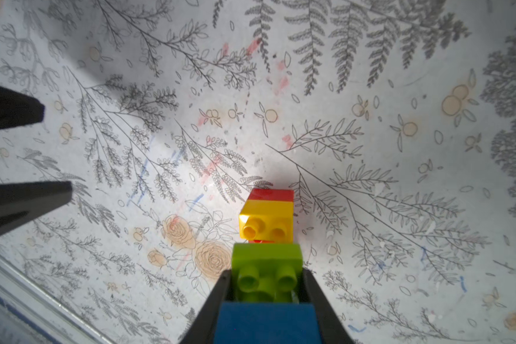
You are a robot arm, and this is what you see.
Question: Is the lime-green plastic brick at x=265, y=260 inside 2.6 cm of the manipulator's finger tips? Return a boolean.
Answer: True

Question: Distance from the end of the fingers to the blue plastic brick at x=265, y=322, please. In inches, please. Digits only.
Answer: 1.2

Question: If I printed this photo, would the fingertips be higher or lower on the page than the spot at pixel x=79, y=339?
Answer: Higher

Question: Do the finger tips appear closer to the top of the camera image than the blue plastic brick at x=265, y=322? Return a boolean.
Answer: True

